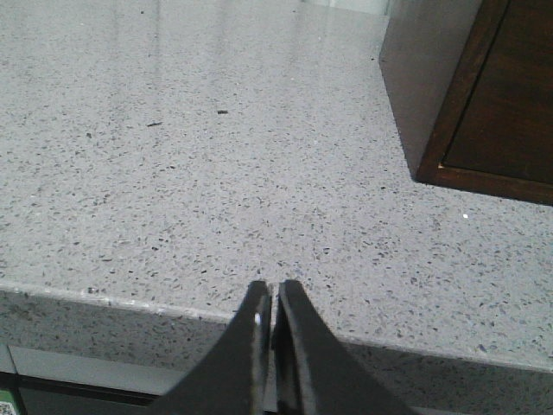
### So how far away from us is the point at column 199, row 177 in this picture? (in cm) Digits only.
24.8

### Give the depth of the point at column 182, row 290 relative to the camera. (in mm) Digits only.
180

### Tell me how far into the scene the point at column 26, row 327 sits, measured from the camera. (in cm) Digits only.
18.1

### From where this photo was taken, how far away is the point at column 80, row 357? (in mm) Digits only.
189

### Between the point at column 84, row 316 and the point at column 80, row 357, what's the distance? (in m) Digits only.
0.027

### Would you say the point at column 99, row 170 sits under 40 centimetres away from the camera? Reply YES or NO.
YES.

